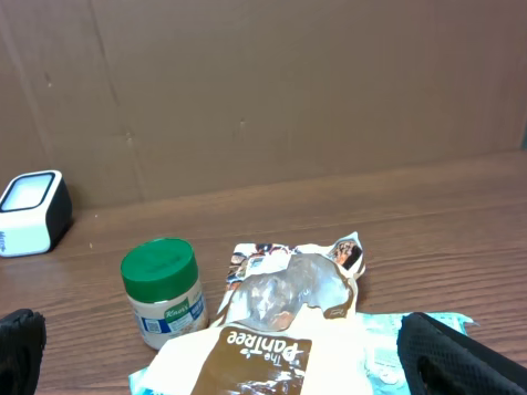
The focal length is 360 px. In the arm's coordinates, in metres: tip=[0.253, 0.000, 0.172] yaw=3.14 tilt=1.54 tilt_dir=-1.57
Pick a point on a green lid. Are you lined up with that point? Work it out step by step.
Green lid: at (159, 267)
Spot straight below the gripper: below the picture
Offset right in the picture: about -0.075 m
Offset up in the picture: about 0.174 m
Picture right, in the arm's axes = (cos(yaw), sin(yaw)) = (cos(3.14), sin(3.14)) = (-1.000, 0.002)
Picture up, in the arm's axes = (-sin(yaw), cos(yaw)) = (-0.002, -1.000)
Move = offset right * picture right + offset up * picture up = -0.075 * (-1.000, 0.002) + 0.174 * (-0.002, -1.000) = (0.075, -0.174) m
Goal = tip + move = (0.253, 0.000) + (0.075, -0.174) = (0.328, -0.174) m
Length of the move = sqrt(0.075^2 + (-0.174)^2) = 0.189 m
Lined up (within 0.02 m)? 0.189 >= 0.02, so no
